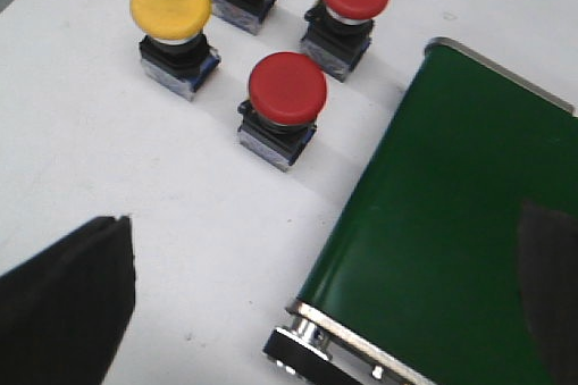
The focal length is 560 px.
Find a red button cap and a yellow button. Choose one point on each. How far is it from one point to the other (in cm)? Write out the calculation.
Red button cap: at (286, 84), depth ≈ 26.2 cm
Yellow button: at (168, 3), depth ≈ 26.8 cm
Difference in the image plane ≈ 6.9 cm
Depth difference = 26.8 − 26.2 = 0.6 cm
Distance = √(difference in the image plane² + depth difference²) = √(6.9² + 0.6²) = 6.9 cm
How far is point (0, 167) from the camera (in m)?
0.30
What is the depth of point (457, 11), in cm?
38.9
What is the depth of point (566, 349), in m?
0.09
